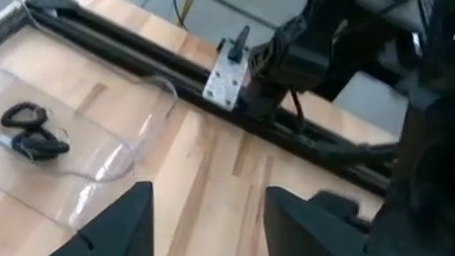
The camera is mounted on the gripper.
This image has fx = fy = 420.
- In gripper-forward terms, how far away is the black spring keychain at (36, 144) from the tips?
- Around 12.5 in
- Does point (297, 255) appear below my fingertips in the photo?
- Yes
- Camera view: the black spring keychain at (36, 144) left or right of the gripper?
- Left
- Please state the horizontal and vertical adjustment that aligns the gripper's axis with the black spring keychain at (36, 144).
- Left 6.4 in, then down 4.3 in
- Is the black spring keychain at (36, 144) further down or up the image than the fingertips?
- Up
